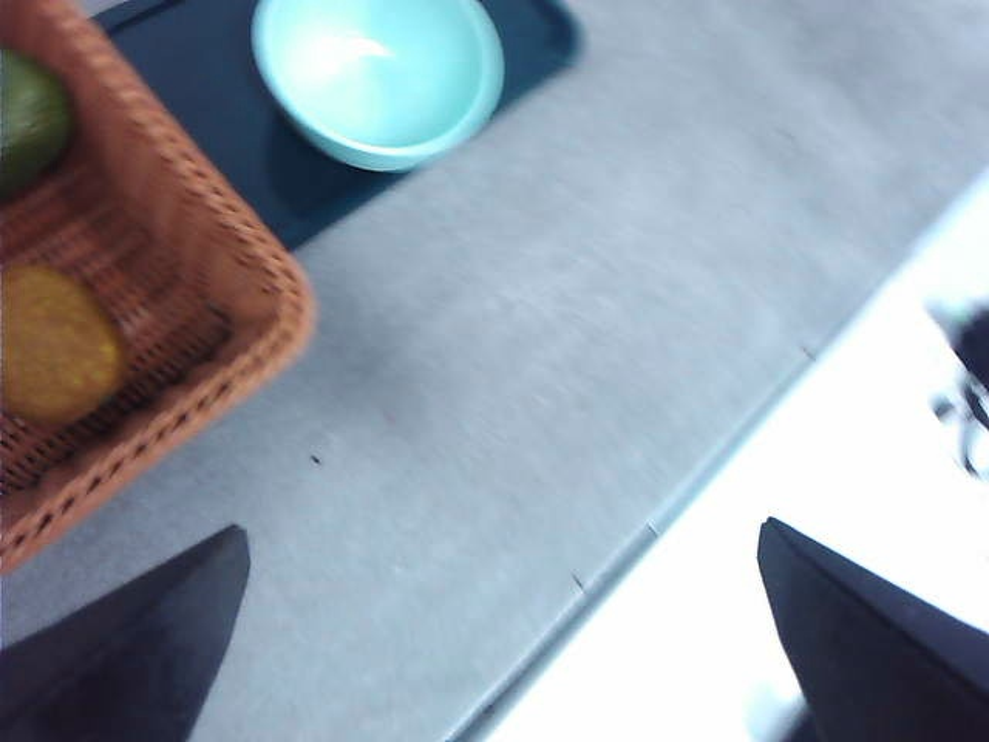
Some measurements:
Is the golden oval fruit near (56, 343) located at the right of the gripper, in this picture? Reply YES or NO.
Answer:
NO.
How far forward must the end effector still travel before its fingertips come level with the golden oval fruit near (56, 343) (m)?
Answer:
That'd be 0.174 m.
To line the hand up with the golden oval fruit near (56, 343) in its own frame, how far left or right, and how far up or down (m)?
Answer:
Go 0.188 m to the left and 0.021 m down.
